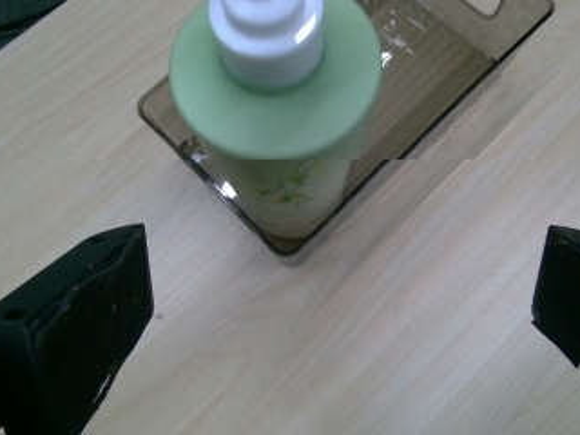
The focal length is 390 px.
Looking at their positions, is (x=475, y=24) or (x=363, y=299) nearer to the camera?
(x=363, y=299)

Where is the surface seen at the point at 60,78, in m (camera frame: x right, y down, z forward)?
(-0.210, -0.127, 0.368)

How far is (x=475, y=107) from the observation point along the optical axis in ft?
1.09

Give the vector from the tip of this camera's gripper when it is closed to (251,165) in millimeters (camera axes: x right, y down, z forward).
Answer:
(-29, -28, 40)

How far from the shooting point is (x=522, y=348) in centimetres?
28.8

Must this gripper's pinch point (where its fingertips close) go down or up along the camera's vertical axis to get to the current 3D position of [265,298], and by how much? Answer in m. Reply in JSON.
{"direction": "down", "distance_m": 0.056}

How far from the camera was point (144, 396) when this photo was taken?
299 mm

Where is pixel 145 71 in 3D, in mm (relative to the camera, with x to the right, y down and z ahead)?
(-131, -133, 364)

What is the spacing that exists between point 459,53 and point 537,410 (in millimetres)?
297

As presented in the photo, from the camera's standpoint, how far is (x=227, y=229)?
1.064 feet

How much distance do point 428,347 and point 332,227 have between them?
11.7 centimetres

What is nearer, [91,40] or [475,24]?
[475,24]

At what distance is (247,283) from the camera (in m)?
0.31

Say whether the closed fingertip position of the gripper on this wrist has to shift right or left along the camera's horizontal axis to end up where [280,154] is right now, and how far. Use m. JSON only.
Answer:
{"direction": "left", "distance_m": 0.018}

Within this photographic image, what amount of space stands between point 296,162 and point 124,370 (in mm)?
245

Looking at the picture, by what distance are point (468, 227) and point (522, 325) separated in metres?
0.08

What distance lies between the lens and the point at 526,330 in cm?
29.0

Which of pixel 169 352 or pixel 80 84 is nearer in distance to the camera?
pixel 169 352

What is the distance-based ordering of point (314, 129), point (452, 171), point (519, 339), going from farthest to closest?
point (452, 171), point (519, 339), point (314, 129)

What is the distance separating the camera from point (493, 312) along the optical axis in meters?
0.29

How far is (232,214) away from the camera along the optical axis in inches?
12.87

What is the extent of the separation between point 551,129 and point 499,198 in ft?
0.26

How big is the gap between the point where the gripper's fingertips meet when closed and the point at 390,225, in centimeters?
21.3

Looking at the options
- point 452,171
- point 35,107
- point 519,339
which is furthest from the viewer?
point 35,107

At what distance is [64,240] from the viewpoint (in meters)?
0.33

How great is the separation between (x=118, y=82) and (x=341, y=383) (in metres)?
0.32

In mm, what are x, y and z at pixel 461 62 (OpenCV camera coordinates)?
(152, -138, 342)
